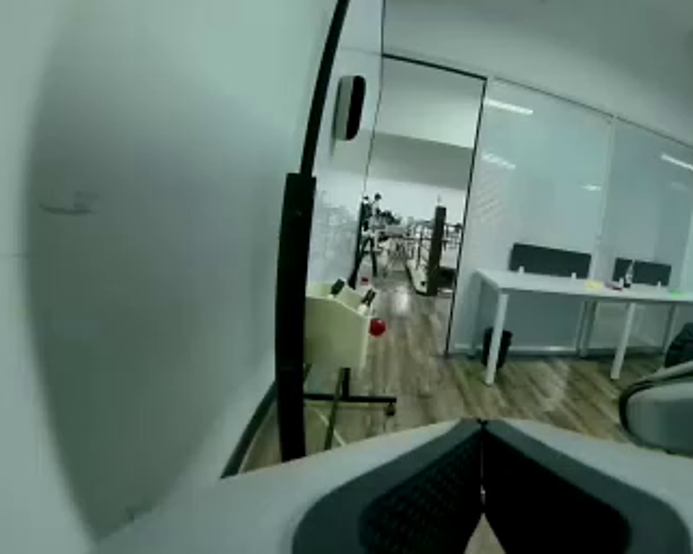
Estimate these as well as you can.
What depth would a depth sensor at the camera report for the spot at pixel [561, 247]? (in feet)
7.9 feet
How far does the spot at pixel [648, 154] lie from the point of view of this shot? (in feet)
6.9 feet
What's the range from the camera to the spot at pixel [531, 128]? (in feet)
7.5 feet
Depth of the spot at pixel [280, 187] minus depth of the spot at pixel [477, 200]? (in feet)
-2.2 feet
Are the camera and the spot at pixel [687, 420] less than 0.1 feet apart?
no
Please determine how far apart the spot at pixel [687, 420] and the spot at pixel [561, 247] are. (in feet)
9.6 feet
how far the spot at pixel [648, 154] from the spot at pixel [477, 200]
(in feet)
6.2 feet
